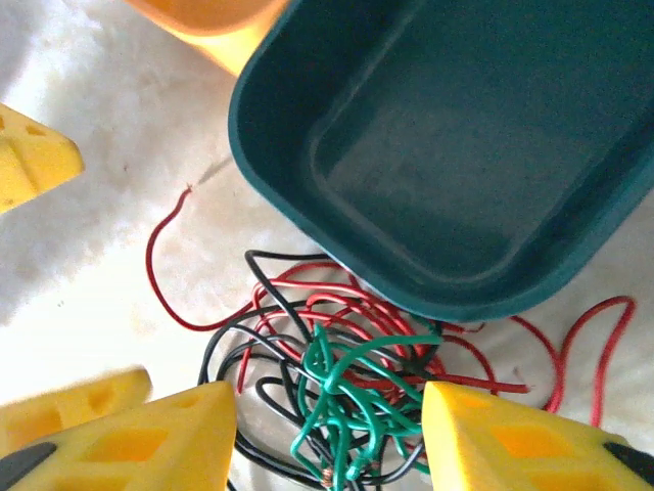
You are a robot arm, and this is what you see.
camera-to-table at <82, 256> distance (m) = 0.284
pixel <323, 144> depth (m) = 0.237
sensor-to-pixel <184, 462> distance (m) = 0.062
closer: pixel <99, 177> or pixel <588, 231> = pixel <588, 231>
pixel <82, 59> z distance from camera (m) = 0.320
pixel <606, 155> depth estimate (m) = 0.192
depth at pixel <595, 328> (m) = 0.184
